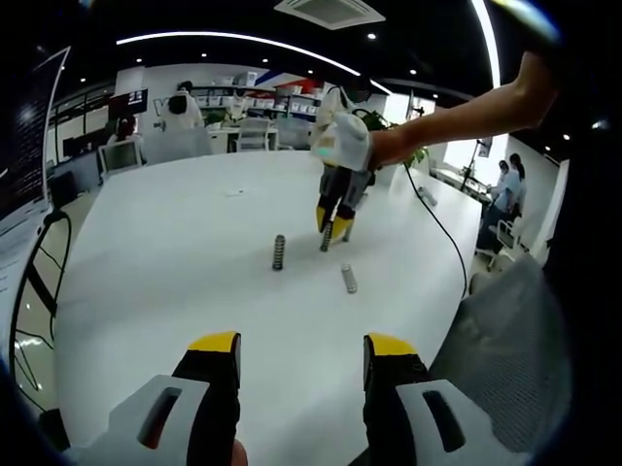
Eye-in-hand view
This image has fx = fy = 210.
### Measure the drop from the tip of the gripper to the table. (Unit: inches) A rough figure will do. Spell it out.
four inches

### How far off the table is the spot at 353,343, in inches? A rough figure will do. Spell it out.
zero inches

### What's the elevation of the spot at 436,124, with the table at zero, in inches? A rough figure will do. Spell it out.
eleven inches

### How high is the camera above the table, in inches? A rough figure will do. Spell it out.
nine inches

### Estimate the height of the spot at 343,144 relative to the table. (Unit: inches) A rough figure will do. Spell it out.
eight inches

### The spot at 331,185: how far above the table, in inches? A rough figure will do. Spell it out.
five inches

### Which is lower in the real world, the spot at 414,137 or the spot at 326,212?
the spot at 326,212

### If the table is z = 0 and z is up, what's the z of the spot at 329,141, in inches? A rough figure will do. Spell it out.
eight inches

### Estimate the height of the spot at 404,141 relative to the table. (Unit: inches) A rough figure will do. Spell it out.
nine inches

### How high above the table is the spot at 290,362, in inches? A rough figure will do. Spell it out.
zero inches

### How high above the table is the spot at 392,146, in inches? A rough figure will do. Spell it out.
eight inches

